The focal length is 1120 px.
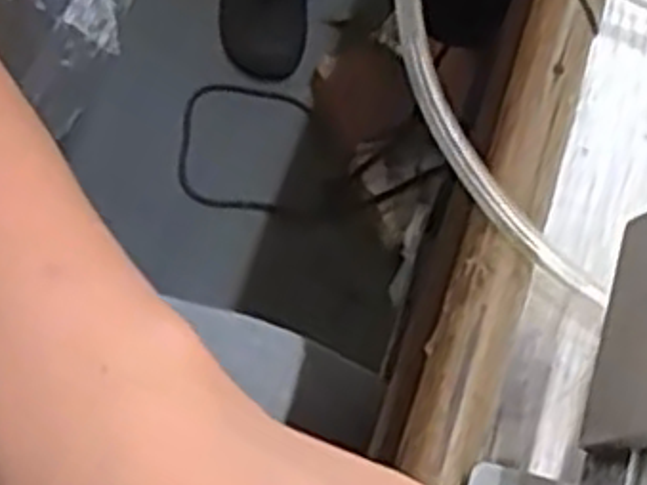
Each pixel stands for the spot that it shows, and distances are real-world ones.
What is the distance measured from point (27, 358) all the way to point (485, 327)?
14.7 cm

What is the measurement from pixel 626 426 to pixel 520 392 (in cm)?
7.7

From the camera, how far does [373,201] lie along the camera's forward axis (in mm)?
1085

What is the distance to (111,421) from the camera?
0.211 m

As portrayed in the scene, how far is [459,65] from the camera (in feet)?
3.605

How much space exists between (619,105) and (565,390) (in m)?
0.100

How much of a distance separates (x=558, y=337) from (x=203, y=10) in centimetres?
96.3

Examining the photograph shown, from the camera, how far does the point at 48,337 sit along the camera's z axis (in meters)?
0.225

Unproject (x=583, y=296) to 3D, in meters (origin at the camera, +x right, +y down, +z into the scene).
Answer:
(0.077, 0.016, 0.335)

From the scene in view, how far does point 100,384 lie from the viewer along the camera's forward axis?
218 mm

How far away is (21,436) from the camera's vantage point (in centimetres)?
21.2

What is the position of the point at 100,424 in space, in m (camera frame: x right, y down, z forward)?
(-0.042, 0.034, 0.210)

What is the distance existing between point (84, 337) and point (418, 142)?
919 mm

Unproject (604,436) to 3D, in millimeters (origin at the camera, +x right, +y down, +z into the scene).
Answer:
(61, 42, 250)

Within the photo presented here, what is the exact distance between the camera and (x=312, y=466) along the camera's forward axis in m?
0.213

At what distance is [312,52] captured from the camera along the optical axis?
1.186 meters

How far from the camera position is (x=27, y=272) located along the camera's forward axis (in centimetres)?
23.7

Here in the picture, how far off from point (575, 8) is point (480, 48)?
740mm
